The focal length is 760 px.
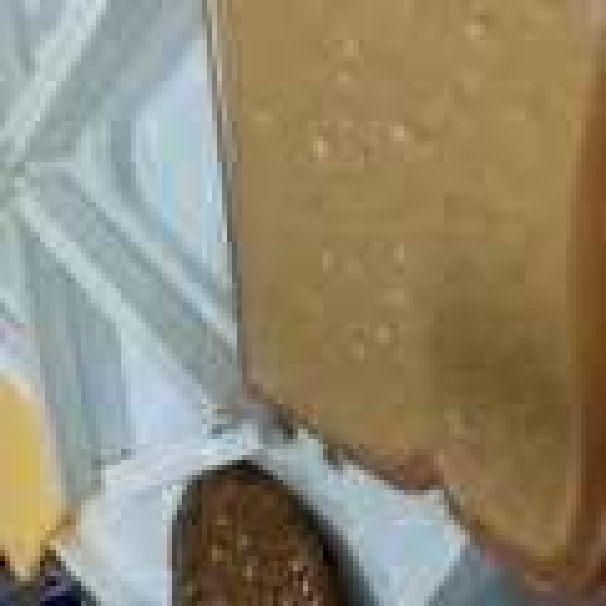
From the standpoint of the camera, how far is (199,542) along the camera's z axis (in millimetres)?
188

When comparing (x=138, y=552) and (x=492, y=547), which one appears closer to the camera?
(x=492, y=547)

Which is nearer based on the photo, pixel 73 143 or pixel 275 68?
pixel 275 68

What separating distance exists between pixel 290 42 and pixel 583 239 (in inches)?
2.11

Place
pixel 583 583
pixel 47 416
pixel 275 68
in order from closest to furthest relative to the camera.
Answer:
pixel 583 583 → pixel 275 68 → pixel 47 416

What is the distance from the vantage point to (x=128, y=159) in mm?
172

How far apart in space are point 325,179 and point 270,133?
16mm

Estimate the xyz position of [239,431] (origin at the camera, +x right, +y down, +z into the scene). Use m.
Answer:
(-0.018, 0.022, 0.158)

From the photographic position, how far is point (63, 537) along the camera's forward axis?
253 mm

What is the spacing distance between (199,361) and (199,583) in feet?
0.235

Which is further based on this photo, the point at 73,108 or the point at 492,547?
the point at 73,108

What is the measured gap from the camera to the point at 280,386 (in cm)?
13.1

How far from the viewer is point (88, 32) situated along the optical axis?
0.137m

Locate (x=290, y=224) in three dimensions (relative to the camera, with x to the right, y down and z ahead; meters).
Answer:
(-0.006, -0.016, 0.117)

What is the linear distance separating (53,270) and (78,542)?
0.107 meters

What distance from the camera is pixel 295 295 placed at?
0.120m

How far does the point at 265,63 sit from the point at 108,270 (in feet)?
0.212

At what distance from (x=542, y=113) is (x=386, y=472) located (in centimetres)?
5.6

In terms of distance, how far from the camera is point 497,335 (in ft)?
0.279

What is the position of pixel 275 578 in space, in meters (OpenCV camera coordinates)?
(-0.011, 0.054, 0.164)

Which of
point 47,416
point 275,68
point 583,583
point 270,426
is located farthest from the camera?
point 47,416

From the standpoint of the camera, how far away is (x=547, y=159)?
0.074 meters

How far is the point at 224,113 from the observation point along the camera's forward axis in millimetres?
127
